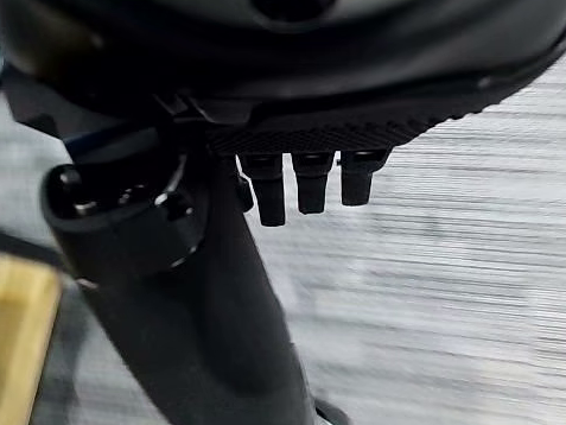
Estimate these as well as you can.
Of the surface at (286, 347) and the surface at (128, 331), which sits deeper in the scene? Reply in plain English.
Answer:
As for the surface at (286, 347) and the surface at (128, 331), the farther away is the surface at (286, 347).
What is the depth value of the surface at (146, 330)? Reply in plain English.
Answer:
The z-distance from the camera to the surface at (146, 330) is 2.5 inches.
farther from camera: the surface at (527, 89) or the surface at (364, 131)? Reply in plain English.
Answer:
Ranking the surface at (527, 89) and the surface at (364, 131) by depth, the farther comes out as the surface at (527, 89).
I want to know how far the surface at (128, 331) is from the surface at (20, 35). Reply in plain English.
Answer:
The 3D distance between the surface at (128, 331) and the surface at (20, 35) comes to 1.9 inches.
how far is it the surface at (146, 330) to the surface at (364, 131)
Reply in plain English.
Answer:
The distance from the surface at (146, 330) to the surface at (364, 131) is 2.1 inches.
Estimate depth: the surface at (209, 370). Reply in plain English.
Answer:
The camera is separated from the surface at (209, 370) by 2.8 inches.
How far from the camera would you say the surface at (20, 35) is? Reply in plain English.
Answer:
The surface at (20, 35) is at a depth of 1.9 inches.
